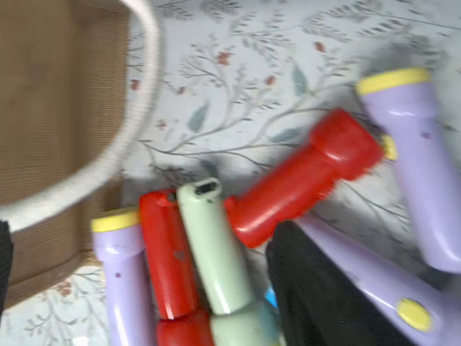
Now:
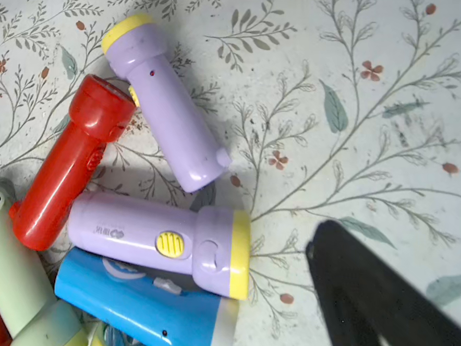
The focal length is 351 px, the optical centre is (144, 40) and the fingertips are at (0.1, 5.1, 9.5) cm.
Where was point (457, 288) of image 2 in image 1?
out of view
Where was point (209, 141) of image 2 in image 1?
out of view
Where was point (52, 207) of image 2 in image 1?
[273, 218]
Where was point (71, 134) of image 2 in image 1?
[309, 157]
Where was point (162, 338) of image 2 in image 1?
out of view
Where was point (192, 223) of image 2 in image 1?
[444, 305]
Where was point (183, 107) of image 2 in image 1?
[454, 184]
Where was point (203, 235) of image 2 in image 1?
out of view
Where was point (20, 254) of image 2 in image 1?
[232, 244]
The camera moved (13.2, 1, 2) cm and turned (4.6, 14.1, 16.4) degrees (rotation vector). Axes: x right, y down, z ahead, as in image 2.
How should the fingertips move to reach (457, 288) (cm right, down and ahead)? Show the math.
In image 1: out of view, so can't triangulate
Estimated depth ≈ 20.8 cm
Right of the camera ≈ 18.7 cm
Down from the camera ≈ 13.7 cm
Offset = (right, down, depth) - fingertips = (18.7, 13.7, 20.8) - (0.1, 5.1, 9.5) = (18.6, 8.6, 11.3) cm
If I closed now, would that point be between the fingertips? no
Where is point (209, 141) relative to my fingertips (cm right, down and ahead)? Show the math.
In image 1: out of view, so can't triangulate
Estimated depth ≈ 24.0 cm
Right of the camera ≈ 4.5 cm
Down from the camera ≈ 6.4 cm
Offset = (right, down, depth) - fingertips = (4.5, 6.4, 24.0) - (0.1, 5.1, 9.5) = (4.4, 1.3, 14.5) cm
If I closed now, would that point be between the fingertips? no
